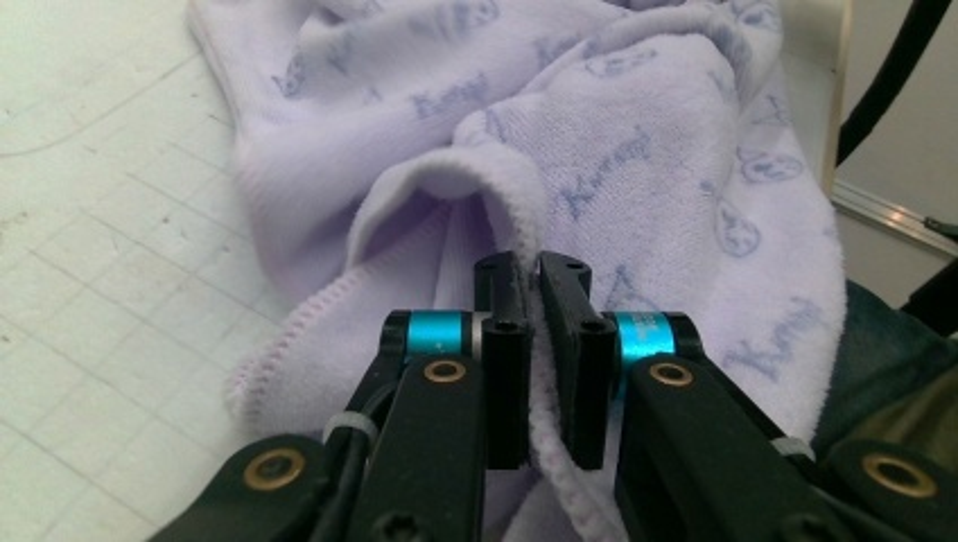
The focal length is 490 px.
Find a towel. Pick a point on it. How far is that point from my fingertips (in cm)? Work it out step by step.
Where the fingertips would meet: at (521, 303), depth ≈ 11.4 cm
Towel: at (633, 147), depth ≈ 13.9 cm
Ahead = object depth − fingertip depth = 13.9 − 11.4 = 2.5 cm
Right of the fingertips ≈ 3.4 cm
Down from the fingertips ≈ -4.3 cm
Straight-line distance = √(ahead² + right² + down²) = √(2.5² + 3.4² + (-4.3)²) = 6.0 cm
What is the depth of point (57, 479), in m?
0.126
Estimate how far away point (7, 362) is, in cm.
13.9
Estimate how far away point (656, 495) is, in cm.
6.9
